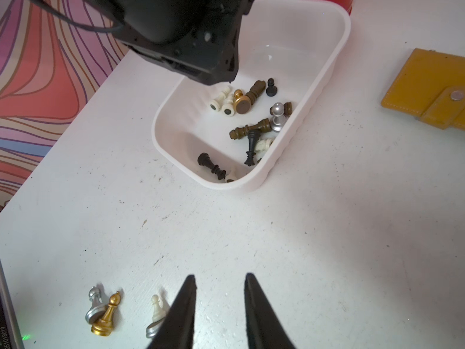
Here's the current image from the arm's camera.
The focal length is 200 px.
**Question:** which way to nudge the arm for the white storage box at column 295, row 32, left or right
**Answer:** right

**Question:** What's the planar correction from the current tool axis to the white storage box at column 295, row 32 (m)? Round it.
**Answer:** 0.10 m to the right, 0.13 m up

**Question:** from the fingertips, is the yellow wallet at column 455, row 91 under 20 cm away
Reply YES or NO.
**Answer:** NO

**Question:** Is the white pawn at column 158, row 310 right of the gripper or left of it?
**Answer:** left

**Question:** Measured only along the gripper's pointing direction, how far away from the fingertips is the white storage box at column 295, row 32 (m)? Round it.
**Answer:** approximately 0.27 m

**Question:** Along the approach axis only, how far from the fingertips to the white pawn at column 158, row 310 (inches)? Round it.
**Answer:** approximately 3 in

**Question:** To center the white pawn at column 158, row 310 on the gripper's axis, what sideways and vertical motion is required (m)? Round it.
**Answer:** 0.07 m to the left, 0.15 m down

